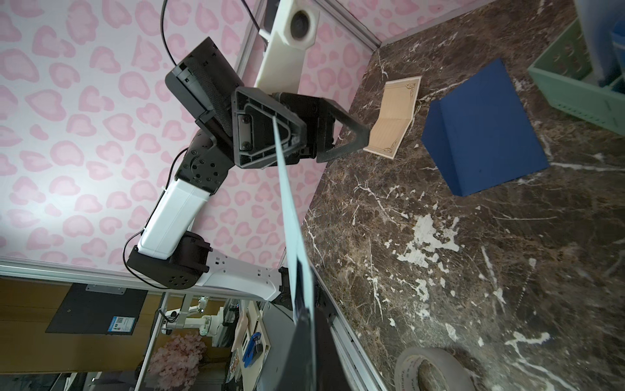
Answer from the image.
| pixel (124, 36) depth | 57.6 cm |
| pixel (215, 131) depth | 27.7 cm |
| pixel (545, 153) depth | 30.2 cm |
| pixel (363, 275) depth | 52.5 cm |
| pixel (360, 82) depth | 78.8 cm |
| pixel (169, 12) depth | 59.1 cm |
